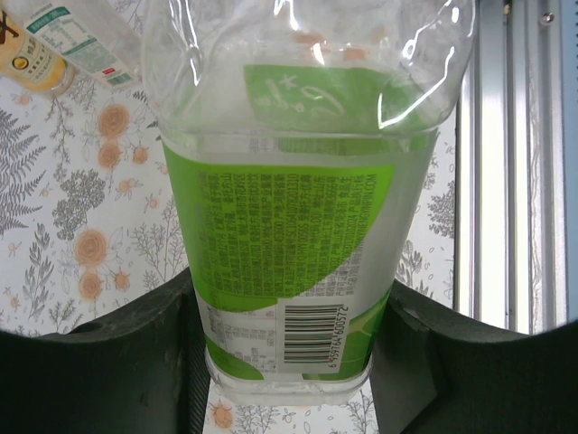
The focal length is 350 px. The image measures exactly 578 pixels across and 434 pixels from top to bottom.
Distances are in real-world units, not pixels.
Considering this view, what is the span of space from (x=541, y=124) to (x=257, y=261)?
368 mm

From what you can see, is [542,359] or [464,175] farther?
[464,175]

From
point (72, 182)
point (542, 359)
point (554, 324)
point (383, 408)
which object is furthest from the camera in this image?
point (72, 182)

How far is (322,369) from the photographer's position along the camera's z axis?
97 millimetres

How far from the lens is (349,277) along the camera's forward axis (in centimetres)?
7.3

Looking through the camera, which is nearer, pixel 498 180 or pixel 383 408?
pixel 383 408

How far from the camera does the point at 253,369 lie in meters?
0.096

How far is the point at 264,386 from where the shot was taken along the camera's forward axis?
0.336 feet

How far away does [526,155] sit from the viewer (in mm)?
326

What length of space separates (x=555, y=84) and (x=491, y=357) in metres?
0.387

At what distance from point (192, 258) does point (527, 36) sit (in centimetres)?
41.1

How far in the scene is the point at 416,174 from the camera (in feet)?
0.204

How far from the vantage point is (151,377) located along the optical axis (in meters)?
0.073

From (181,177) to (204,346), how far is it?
0.213 feet

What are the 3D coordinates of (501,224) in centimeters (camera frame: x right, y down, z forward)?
(19.9, 0.6, 32.3)

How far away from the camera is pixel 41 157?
418mm

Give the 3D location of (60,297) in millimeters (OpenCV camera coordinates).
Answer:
(-252, 89, 391)

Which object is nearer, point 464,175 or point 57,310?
point 464,175

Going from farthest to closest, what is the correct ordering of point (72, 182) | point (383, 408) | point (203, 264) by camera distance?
point (72, 182)
point (383, 408)
point (203, 264)

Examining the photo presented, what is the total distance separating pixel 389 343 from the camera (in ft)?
0.305

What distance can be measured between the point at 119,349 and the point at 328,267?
0.041 meters

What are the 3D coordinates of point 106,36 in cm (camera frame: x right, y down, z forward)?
(-17.2, -17.4, 33.6)
